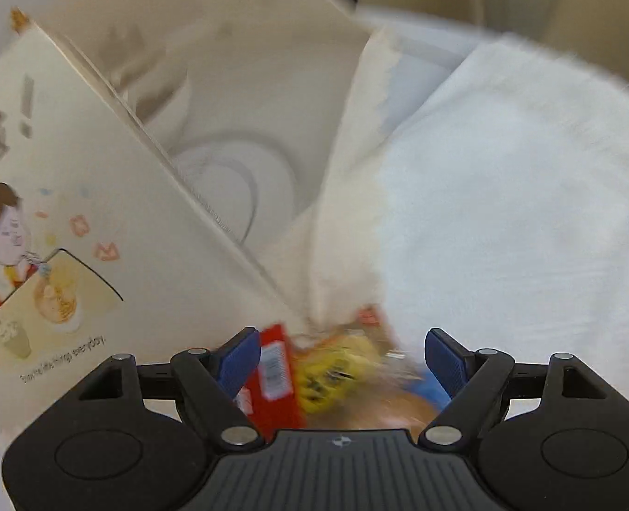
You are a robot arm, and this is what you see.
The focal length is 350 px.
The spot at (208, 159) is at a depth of 13 inches.
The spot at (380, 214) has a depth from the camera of 9 inches.
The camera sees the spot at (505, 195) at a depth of 8 inches.
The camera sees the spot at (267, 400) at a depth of 6 inches.
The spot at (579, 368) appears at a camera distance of 3 inches.
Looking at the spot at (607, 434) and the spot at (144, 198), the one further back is the spot at (144, 198).
